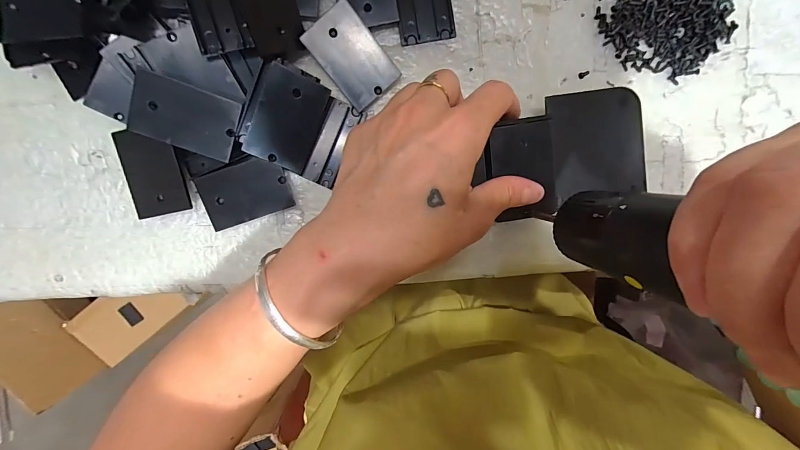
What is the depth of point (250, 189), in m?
0.213
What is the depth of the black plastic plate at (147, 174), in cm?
20.9
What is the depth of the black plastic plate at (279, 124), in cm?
20.6
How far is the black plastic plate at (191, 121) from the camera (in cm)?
19.5
